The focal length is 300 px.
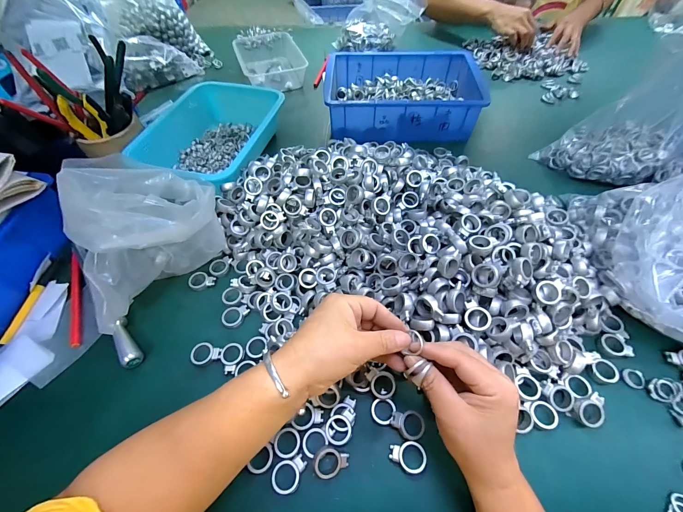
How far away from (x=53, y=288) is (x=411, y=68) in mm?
759

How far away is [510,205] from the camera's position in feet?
1.201

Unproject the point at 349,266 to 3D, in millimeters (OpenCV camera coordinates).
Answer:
(10, 14, 388)

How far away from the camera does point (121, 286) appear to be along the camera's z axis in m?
0.329

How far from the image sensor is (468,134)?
57.2 centimetres

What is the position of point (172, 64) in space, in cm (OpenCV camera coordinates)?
(-40.7, -46.2, 71.3)

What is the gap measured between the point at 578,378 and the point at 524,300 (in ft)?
0.339

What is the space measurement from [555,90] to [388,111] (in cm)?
43.4

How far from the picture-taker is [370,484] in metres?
0.277

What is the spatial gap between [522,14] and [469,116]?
1.316 ft

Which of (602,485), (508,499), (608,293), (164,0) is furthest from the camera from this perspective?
(164,0)

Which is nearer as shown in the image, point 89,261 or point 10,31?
point 89,261

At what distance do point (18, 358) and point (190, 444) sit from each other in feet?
0.963

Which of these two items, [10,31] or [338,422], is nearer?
[338,422]

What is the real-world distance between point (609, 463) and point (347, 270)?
0.325 m

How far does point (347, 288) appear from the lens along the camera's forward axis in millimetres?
351

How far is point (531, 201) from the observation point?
38.3cm

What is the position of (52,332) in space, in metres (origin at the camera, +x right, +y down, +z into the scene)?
(-0.368, 0.097, 0.376)

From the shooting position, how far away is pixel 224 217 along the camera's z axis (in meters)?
0.422

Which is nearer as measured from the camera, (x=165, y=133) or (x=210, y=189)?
(x=210, y=189)

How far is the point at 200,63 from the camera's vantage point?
767 millimetres

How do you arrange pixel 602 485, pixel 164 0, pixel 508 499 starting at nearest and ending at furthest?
pixel 508 499 → pixel 602 485 → pixel 164 0

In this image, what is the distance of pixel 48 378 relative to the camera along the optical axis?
0.337 metres
